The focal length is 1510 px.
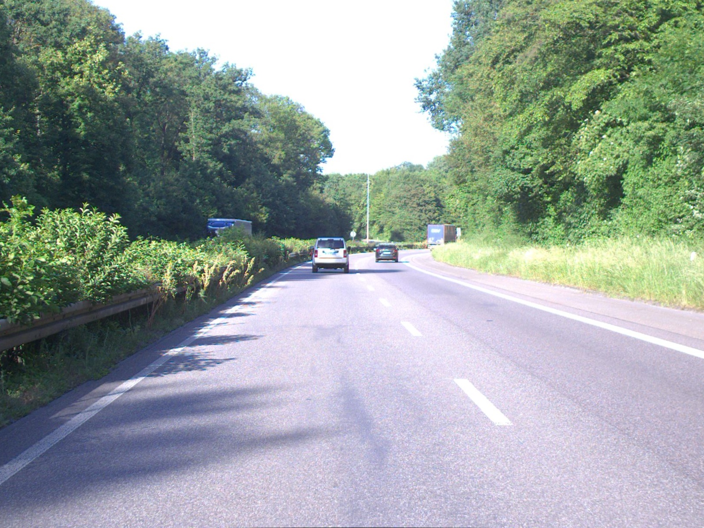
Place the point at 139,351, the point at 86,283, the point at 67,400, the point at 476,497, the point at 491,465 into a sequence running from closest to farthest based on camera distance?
the point at 476,497 < the point at 491,465 < the point at 67,400 < the point at 86,283 < the point at 139,351

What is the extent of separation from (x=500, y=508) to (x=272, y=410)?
5.18 meters

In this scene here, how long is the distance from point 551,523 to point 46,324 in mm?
8225

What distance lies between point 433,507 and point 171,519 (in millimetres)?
1537

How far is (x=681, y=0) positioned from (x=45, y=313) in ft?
160

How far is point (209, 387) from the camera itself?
15640 millimetres

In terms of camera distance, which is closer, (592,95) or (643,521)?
(643,521)

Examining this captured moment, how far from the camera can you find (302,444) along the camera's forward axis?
11.3 metres

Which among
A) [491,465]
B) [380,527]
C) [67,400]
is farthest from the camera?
[67,400]

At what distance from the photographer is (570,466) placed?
10.3 metres

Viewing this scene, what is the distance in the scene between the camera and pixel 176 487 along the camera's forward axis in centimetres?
936

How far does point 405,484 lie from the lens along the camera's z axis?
9.48 m

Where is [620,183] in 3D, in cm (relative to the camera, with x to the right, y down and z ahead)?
(1197, -358, 6725)

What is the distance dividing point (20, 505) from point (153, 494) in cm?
85

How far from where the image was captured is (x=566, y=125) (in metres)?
66.2

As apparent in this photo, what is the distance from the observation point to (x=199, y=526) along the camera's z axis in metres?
8.10

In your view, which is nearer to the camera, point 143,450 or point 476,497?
point 476,497

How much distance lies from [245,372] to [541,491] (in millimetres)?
8546

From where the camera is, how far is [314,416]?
13.2 metres

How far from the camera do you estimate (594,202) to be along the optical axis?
6843cm

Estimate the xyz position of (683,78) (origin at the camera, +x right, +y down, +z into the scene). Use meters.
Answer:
(11.75, -6.54, 53.44)

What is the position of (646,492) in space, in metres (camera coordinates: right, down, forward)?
(1.81, 1.40, 9.29)

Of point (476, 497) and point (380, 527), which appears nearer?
point (380, 527)
